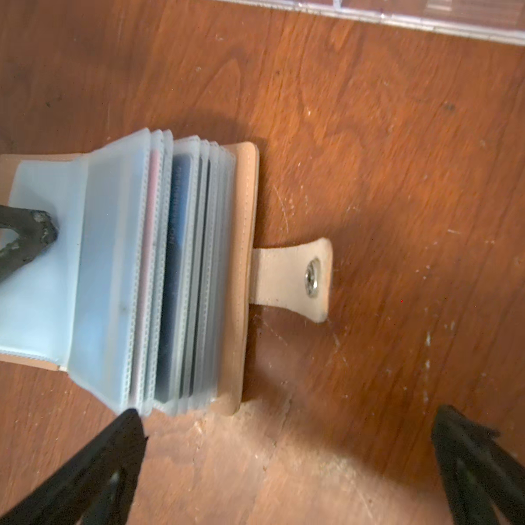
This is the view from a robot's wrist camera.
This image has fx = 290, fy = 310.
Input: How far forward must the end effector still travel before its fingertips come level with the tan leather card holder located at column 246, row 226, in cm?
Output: I'd say 5.0 centimetres.
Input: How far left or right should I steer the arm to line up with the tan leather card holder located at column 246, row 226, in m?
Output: About 0.019 metres left, I think.
